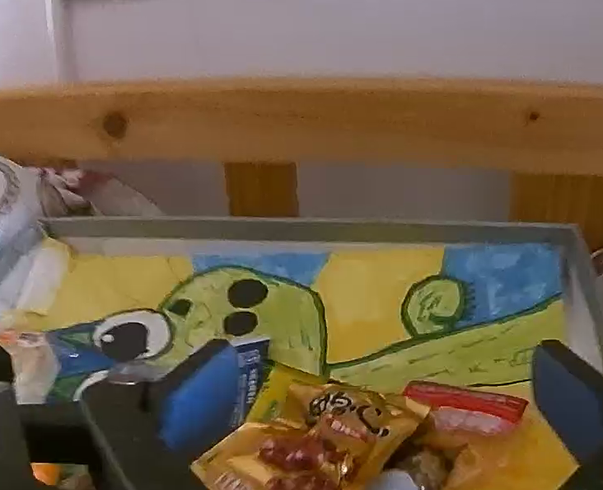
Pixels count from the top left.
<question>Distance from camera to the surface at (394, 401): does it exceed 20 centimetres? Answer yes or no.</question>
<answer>Yes</answer>
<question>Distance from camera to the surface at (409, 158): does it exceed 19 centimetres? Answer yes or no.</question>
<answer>Yes</answer>
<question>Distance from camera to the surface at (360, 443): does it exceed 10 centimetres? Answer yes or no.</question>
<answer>Yes</answer>
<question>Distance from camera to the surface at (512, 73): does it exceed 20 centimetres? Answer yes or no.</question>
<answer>Yes</answer>
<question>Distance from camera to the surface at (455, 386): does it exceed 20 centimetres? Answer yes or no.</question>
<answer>Yes</answer>
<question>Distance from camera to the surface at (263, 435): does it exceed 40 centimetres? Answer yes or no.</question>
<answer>No</answer>
